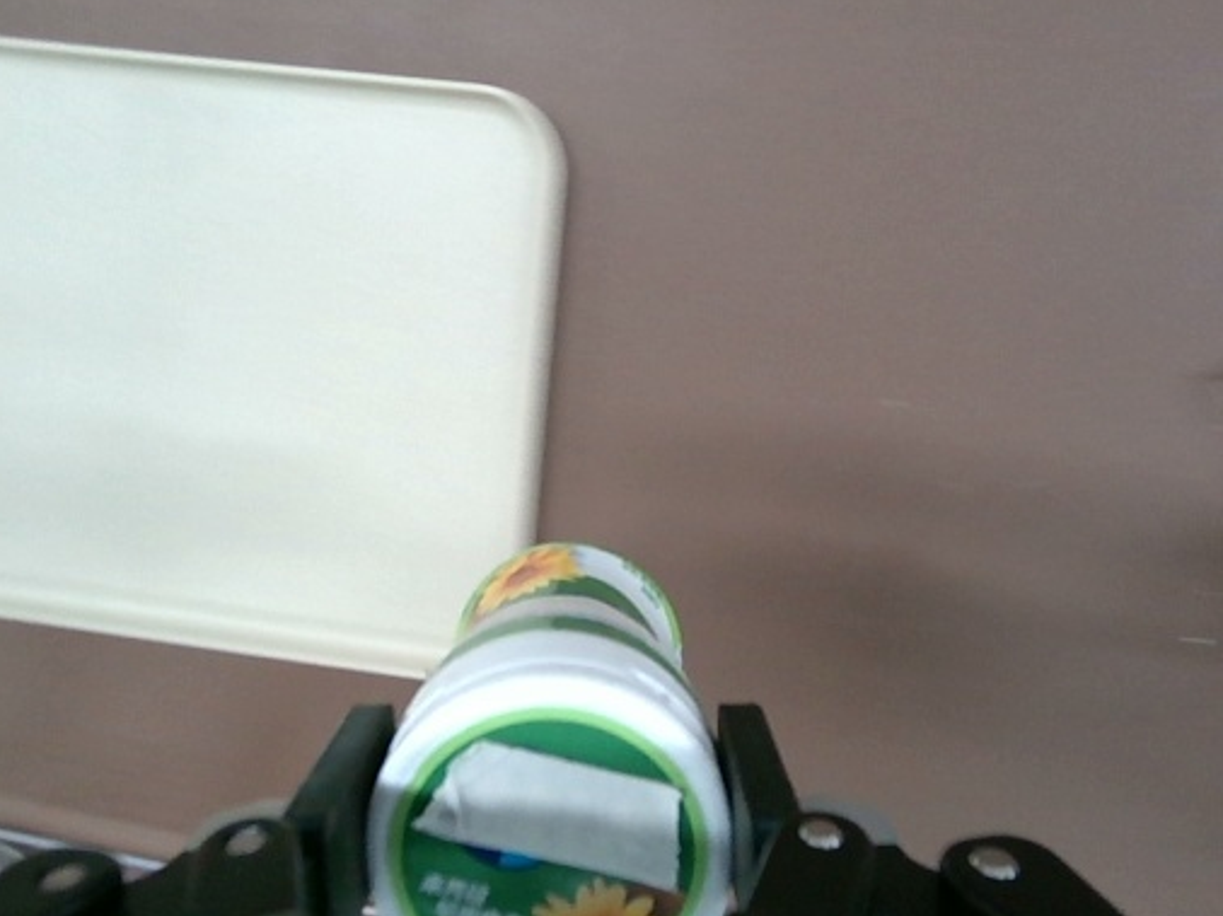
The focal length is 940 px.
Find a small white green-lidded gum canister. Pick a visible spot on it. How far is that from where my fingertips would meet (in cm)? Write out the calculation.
Where the fingertips would meet: pixel (559, 737), depth ≈ 15.5 cm
Small white green-lidded gum canister: pixel (549, 813), depth ≈ 13.1 cm
Forward = object depth - fingertip depth = 13.1 - 15.5 = -2.4 cm
Right of the fingertips ≈ 0.0 cm
Down from the fingertips ≈ 0.3 cm
Distance = √(forward² + right² + down²) = √((-2.4)² + 0.0² + 0.3²) = 2.4 cm
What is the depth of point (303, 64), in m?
0.391
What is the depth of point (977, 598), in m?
0.416
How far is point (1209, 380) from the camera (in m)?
0.388
